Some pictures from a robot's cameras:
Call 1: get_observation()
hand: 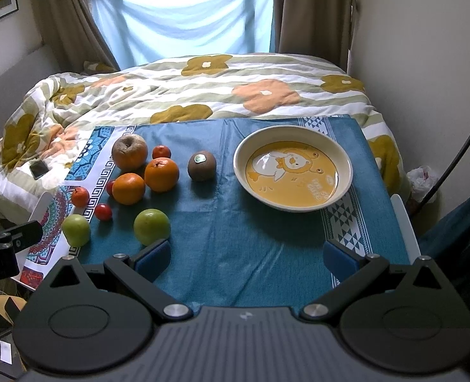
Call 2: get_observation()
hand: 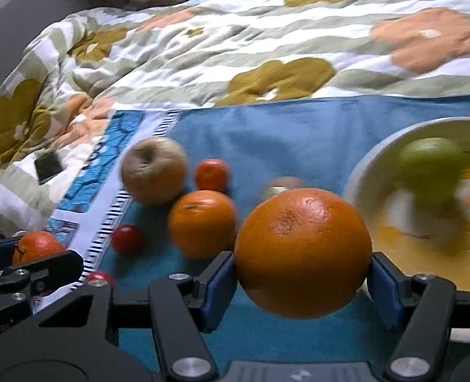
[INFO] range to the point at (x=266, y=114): 17.1 inches.
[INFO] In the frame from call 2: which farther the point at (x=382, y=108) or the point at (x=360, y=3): The point at (x=360, y=3).
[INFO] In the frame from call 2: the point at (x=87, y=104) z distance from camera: 43.6 inches.
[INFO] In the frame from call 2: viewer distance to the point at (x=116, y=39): 49.7 inches.
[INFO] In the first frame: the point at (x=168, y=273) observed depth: 11.9 inches.
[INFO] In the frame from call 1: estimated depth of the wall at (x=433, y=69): 22.7 inches.
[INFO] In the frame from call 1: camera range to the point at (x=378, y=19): 32.7 inches.
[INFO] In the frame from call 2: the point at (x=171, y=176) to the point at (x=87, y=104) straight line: 35.1 inches.
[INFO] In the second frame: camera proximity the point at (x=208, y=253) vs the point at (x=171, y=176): The point at (x=208, y=253).
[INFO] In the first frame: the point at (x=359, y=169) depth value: 15.6 inches.
